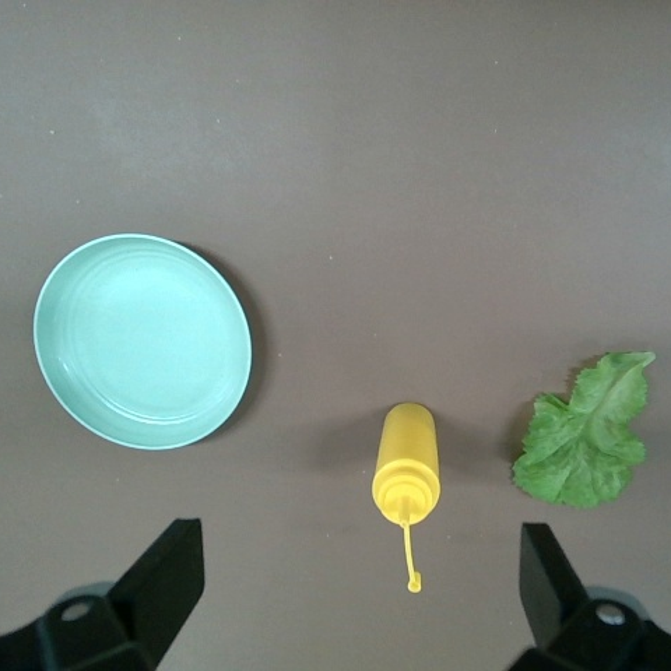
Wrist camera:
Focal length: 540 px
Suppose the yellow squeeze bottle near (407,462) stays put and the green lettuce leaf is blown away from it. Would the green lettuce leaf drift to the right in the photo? yes
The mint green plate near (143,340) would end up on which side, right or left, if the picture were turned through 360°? left
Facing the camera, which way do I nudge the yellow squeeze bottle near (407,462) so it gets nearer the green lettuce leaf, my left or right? left
